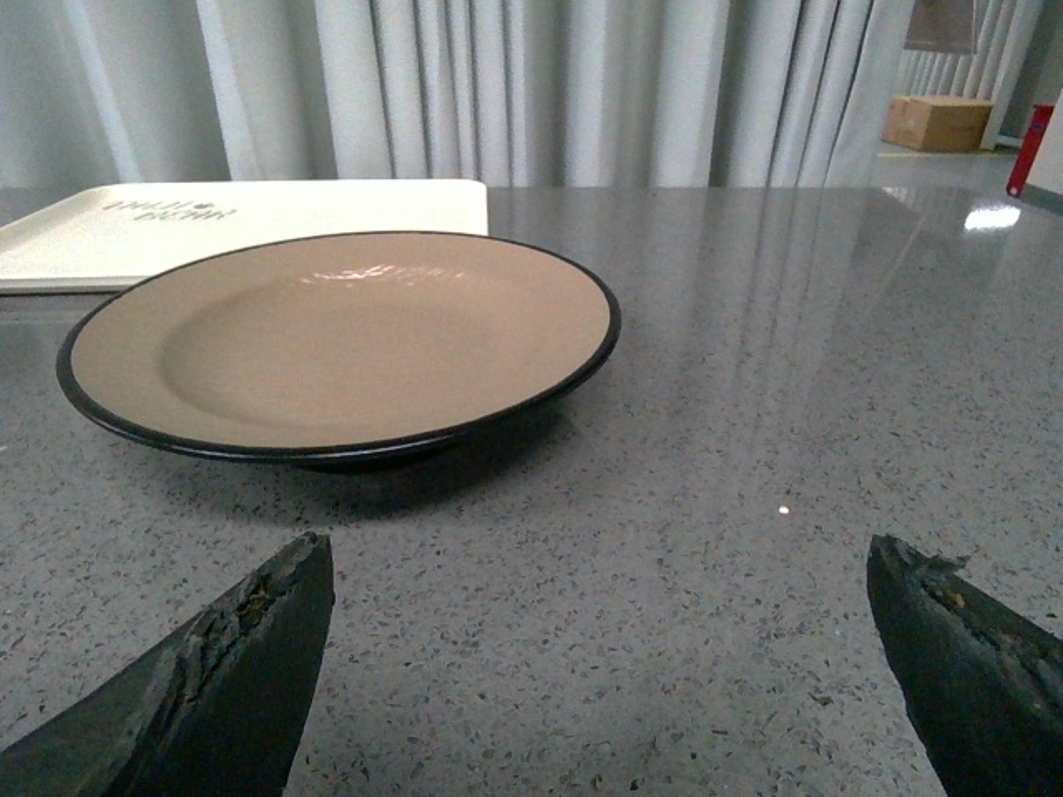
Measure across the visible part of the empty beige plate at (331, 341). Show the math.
True span ≈ 21.0 cm
Edges: (56, 365), (619, 337)
Span in the image = √((619 − 56)² + (365 − 337)²) = 564 px
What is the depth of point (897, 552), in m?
0.094
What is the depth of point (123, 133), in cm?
66.4
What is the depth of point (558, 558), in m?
0.221
